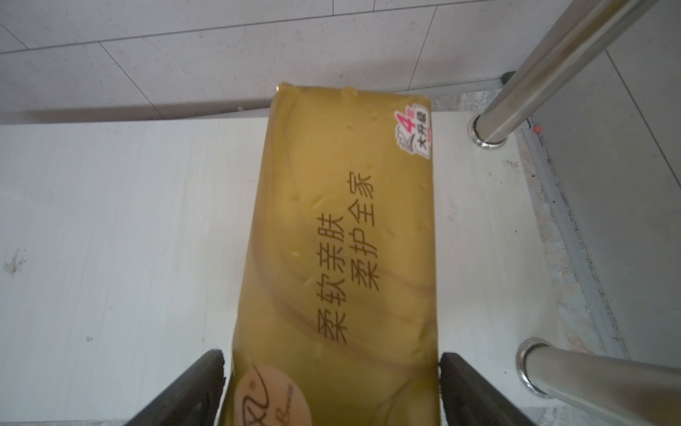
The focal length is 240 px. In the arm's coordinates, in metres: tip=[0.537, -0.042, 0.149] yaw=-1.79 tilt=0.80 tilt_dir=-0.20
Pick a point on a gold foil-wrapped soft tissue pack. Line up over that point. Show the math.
Gold foil-wrapped soft tissue pack: at (334, 348)
Where the gripper would land: (331, 361)
Error right in the picture ~ 0.001 m
Error up in the picture ~ 0.006 m
Picture right, in the arm's axes = (cos(yaw), sin(yaw)) = (cos(-1.79), sin(-1.79)) = (-0.217, -0.976)
Picture up, in the arm's axes = (-sin(yaw), cos(yaw)) = (0.976, -0.217)
Move = error right * picture right + error up * picture up = 0.001 * (-0.217, -0.976) + 0.006 * (0.976, -0.217) = (0.006, -0.002) m
Goal = tip + move = (0.537, -0.042) + (0.006, -0.002) = (0.543, -0.044) m
Length of the move = sqrt(0.006**2 + (-0.002)**2) = 0.006 m
Lined up before moving (within 0.02 m)? 0.006 < 0.02, so yes
